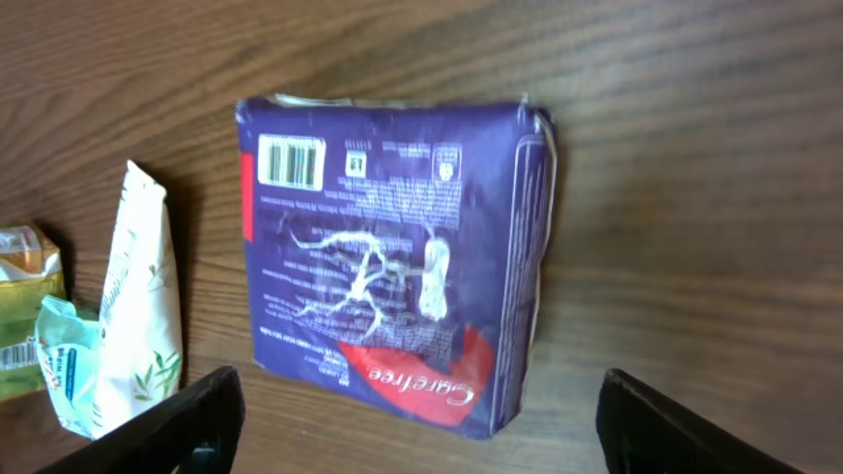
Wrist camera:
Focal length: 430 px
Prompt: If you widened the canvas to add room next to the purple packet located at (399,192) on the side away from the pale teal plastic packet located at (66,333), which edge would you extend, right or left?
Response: right

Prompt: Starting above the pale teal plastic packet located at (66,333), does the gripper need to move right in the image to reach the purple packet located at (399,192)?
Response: yes

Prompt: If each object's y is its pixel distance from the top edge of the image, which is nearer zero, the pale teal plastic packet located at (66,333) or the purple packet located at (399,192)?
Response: the purple packet

